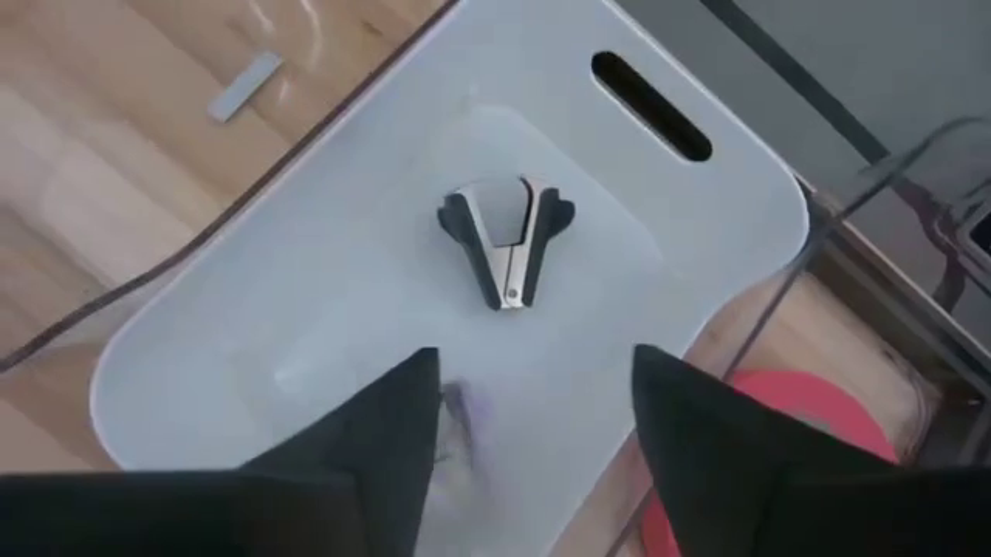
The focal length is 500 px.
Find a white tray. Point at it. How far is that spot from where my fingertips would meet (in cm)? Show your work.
Where the fingertips would meet: at (540, 367), depth ~ 10.9 cm
White tray: at (312, 311), depth ~ 20.6 cm
Forward = object depth - fingertip depth = 20.6 - 10.9 = 9.7 cm
Right of the fingertips ~ -8.4 cm
Down from the fingertips ~ -0.6 cm
Total distance = sqrt(forward**2 + right**2 + down**2) = sqrt(9.7**2 + (-8.4)**2 + (-0.6)**2) = 12.8 cm
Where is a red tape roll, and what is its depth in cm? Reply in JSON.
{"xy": [855, 415], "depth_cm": 22.1}
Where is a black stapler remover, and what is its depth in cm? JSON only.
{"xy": [514, 276], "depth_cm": 21.1}
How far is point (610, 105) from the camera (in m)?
0.201
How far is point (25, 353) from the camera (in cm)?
19.2
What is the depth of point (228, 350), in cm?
19.6
